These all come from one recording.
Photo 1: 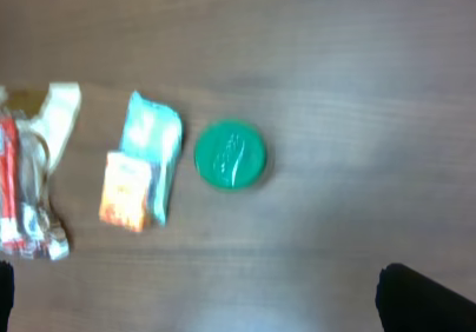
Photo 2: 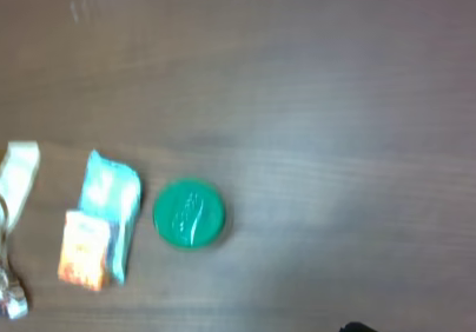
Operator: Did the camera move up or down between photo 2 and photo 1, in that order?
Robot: down
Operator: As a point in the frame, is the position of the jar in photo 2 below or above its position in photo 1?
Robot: below
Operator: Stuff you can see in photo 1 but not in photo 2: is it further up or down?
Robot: down
